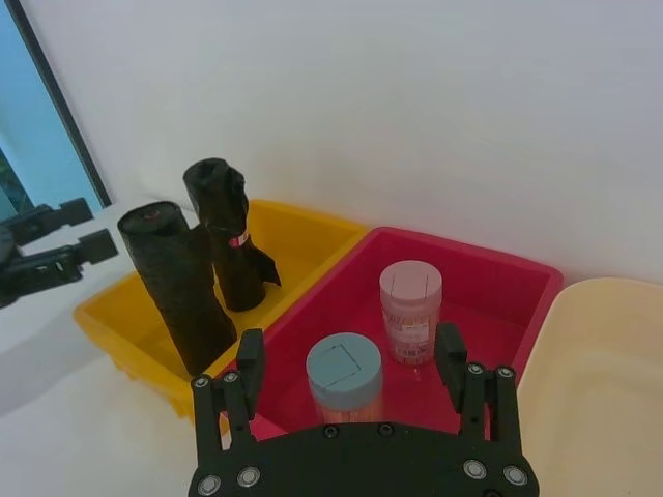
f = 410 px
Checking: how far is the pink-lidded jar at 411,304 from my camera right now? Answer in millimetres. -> 311 mm
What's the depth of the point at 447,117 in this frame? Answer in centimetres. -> 33.6 cm
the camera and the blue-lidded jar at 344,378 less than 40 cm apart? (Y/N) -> Y
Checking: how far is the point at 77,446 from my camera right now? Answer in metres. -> 0.329 m
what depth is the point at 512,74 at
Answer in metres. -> 0.291 m
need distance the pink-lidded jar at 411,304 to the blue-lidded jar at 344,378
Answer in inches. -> 3.4 in
